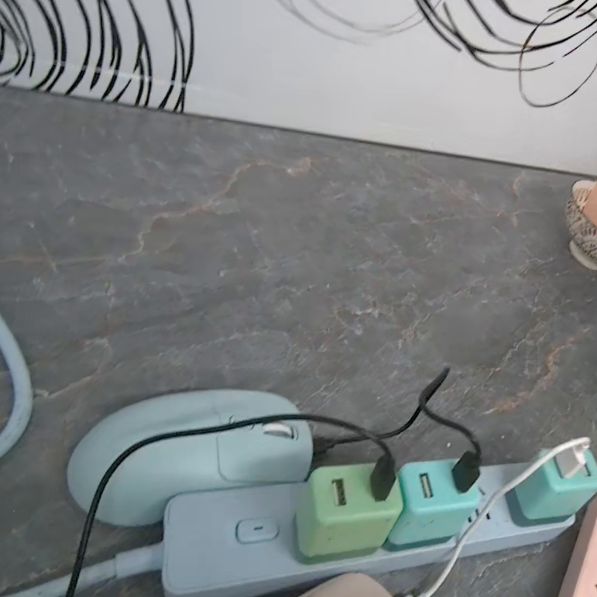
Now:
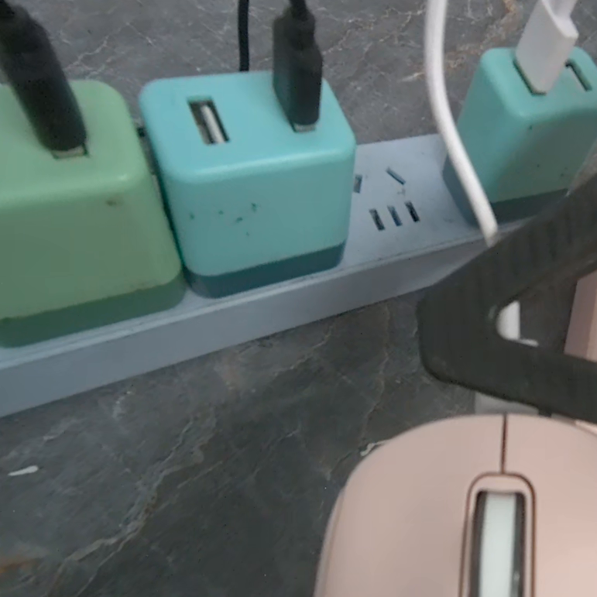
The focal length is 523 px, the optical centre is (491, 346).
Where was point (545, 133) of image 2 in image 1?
[566, 496]
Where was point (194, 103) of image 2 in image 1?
[420, 474]
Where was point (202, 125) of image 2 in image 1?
[423, 486]
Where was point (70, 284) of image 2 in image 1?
[350, 544]
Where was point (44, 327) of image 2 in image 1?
[324, 559]
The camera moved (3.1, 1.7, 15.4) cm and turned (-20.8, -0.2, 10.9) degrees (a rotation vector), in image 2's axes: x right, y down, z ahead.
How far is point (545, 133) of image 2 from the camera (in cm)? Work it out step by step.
In image 1: (566, 496)
Lens distortion: small, but non-square pixels can throw off triangulation
Depth by eye ≈ 15.1 cm
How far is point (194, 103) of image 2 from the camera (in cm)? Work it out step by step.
In image 1: (420, 474)
Lens distortion: small, but non-square pixels can throw off triangulation
Depth by eye ≈ 10.9 cm
